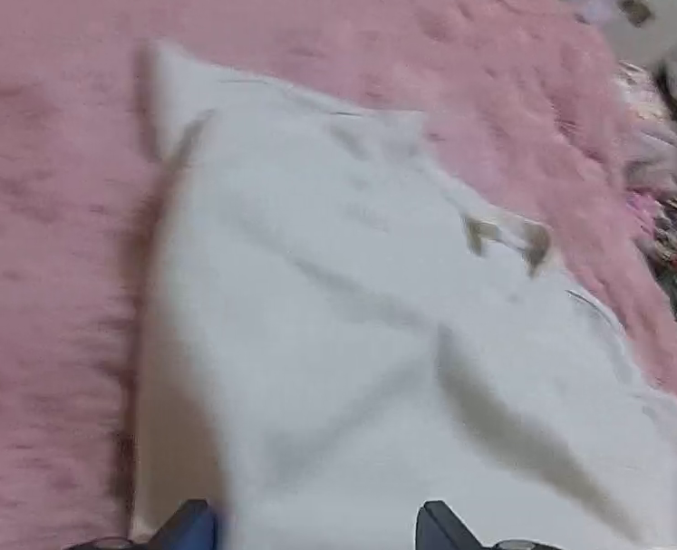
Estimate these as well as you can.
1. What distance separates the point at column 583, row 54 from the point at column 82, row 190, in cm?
about 113.7 centimetres
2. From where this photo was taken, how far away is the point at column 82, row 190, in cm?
about 23.2 centimetres
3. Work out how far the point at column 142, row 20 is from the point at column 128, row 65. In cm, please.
about 4.4 centimetres
